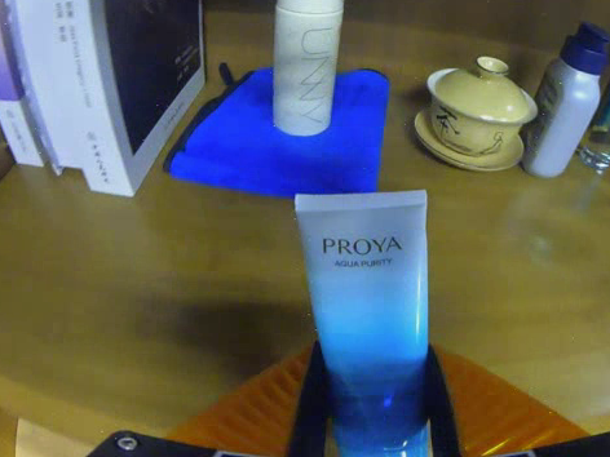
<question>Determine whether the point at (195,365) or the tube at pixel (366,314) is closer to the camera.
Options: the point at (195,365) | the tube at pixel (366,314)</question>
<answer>the tube at pixel (366,314)</answer>
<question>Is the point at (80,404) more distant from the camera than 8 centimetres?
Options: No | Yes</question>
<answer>Yes</answer>
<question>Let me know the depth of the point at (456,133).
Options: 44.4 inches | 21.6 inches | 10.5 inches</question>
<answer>10.5 inches</answer>
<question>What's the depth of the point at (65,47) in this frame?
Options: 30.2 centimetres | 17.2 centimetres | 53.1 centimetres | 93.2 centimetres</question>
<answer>17.2 centimetres</answer>
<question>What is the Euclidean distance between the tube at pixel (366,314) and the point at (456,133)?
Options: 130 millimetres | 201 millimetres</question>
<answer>201 millimetres</answer>
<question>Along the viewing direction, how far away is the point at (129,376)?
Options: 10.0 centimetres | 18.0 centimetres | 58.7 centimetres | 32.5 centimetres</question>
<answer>18.0 centimetres</answer>
